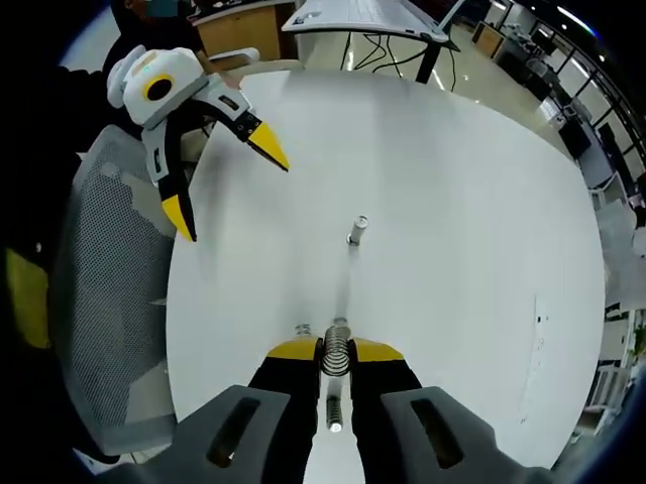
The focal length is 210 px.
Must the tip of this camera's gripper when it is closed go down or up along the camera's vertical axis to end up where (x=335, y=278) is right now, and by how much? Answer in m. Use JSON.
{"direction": "up", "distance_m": 0.026}

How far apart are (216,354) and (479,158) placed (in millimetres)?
503

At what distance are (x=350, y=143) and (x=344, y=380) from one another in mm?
310

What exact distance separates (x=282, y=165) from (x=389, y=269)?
160 millimetres

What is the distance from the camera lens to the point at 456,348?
216mm

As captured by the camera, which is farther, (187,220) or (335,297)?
(335,297)

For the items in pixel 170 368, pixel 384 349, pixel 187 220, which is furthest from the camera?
pixel 170 368

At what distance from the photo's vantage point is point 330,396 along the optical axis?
0.201 m

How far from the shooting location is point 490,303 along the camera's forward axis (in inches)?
9.06

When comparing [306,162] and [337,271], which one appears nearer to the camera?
[337,271]

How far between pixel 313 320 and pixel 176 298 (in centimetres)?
18.6

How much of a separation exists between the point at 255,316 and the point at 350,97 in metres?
0.375

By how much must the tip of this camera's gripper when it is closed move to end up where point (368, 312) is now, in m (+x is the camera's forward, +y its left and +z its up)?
(0.102, -0.038, -0.011)

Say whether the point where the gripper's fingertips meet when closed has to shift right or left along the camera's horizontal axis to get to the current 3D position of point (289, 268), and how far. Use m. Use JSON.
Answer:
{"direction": "left", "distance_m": 0.051}

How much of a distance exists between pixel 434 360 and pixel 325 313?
0.149 m

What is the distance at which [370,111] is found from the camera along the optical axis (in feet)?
0.996

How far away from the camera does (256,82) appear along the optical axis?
0.327 metres

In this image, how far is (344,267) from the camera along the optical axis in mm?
239

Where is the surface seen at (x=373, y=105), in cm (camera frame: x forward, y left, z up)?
(30.8, -7.4, 24.5)

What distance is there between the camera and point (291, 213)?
25.4 centimetres

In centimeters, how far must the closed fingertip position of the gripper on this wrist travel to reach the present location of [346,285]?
11.1

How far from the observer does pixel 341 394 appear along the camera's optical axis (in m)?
0.202

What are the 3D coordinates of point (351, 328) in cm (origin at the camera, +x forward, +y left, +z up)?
(22.2, -2.2, -9.0)

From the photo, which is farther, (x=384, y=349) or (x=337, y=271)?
(x=337, y=271)

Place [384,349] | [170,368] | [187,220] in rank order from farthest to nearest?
[170,368] > [187,220] > [384,349]

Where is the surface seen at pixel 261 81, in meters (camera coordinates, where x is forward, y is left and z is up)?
(0.328, 0.144, 0.343)

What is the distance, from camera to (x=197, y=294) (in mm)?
226
